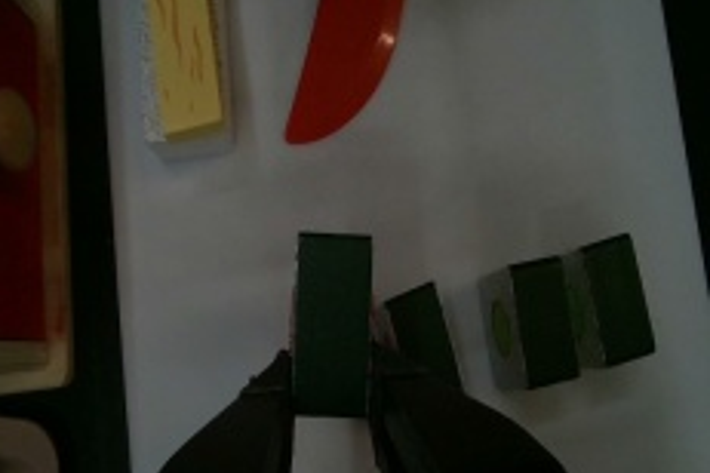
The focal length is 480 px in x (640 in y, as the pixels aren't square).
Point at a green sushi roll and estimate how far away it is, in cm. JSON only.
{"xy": [554, 317], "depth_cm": 18.5}
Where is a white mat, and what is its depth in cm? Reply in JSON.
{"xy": [508, 115], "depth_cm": 22.5}
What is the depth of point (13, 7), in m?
0.210
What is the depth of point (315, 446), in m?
0.219
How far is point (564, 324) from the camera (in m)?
0.185
